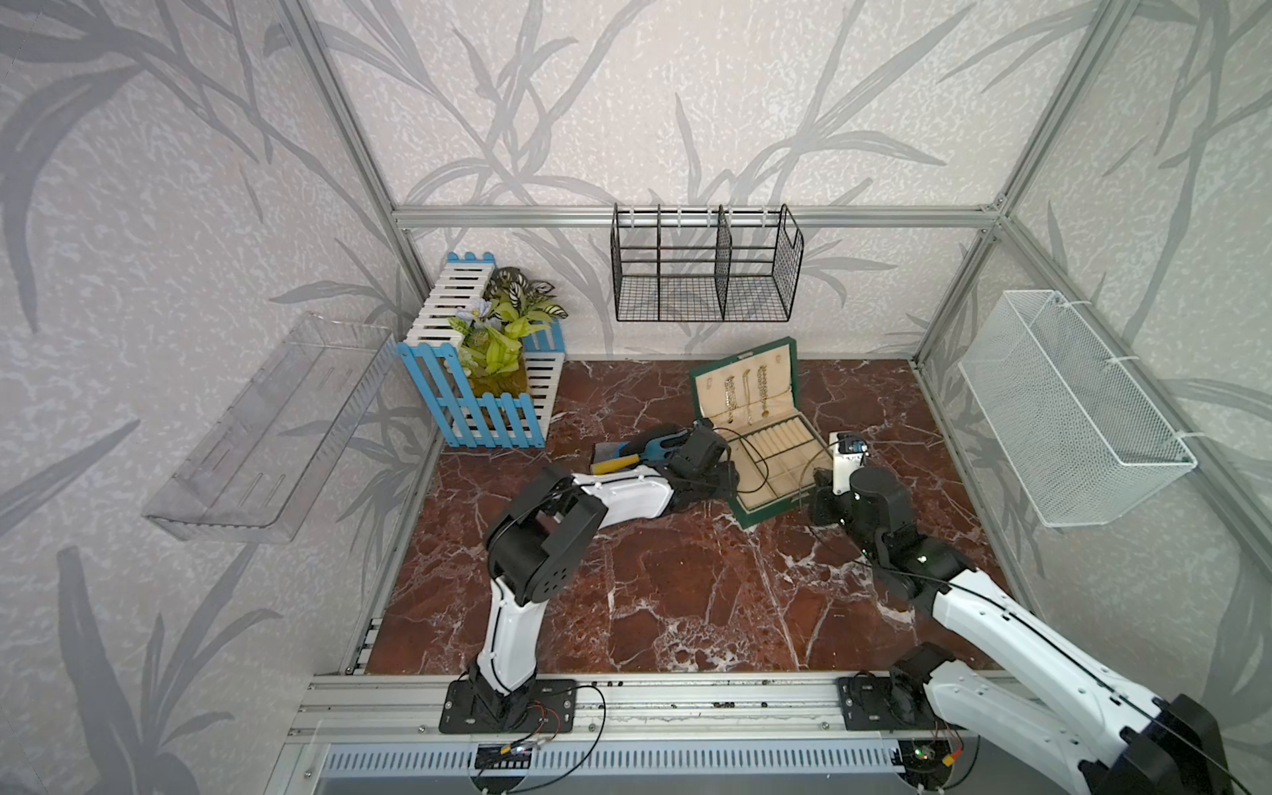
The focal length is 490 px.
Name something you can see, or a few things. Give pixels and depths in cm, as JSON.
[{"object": "artificial plant in amber vase", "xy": [494, 330], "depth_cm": 89.9}, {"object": "black wire basket", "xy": [670, 264], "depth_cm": 107.5}, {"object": "blue white picket fence planter", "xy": [431, 355], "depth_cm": 86.7}, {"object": "white mesh basket", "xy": [1090, 449], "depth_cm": 63.5}, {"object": "aluminium front rail", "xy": [366, 707], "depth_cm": 76.3}]
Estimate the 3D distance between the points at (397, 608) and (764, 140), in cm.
105.3
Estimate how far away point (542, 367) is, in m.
1.210
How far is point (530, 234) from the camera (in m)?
1.015
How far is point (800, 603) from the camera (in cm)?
85.3
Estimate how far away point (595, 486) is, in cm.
57.8
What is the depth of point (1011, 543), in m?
0.963
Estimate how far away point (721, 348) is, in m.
1.237
